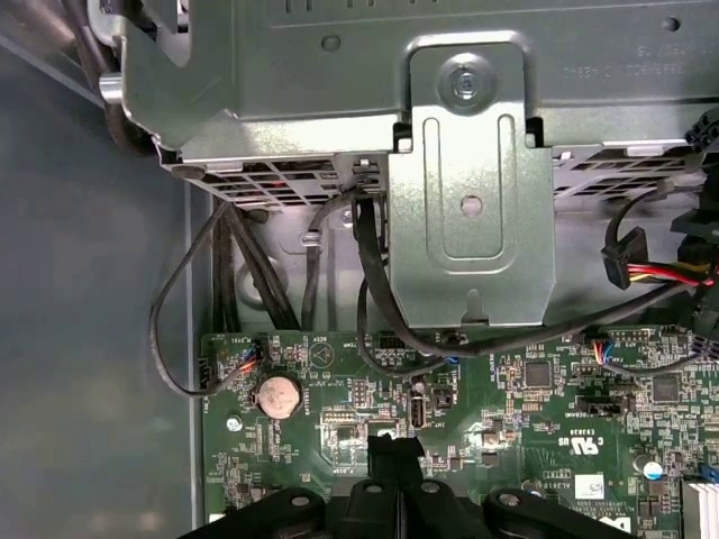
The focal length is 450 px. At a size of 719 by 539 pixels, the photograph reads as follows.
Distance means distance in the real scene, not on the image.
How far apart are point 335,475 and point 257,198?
0.137 meters

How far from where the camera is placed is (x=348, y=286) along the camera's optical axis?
229mm

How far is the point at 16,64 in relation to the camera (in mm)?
118

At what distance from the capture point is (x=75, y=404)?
0.137m

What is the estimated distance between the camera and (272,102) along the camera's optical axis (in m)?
0.135

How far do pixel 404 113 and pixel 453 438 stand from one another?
15.1cm

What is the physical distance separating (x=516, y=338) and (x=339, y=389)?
0.281ft

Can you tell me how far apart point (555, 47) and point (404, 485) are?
0.428 ft

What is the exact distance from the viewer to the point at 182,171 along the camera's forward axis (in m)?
0.146

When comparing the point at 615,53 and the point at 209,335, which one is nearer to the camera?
the point at 615,53

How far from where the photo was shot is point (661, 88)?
0.128m

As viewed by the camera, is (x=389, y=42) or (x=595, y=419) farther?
(x=595, y=419)

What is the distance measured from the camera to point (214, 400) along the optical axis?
0.219 m

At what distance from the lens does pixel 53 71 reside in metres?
0.128

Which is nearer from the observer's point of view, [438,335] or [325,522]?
[325,522]

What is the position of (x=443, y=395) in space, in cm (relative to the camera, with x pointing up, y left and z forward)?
(-5.6, -3.9, 20.8)

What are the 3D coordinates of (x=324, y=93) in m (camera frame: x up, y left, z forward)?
(0.055, 0.011, 0.134)
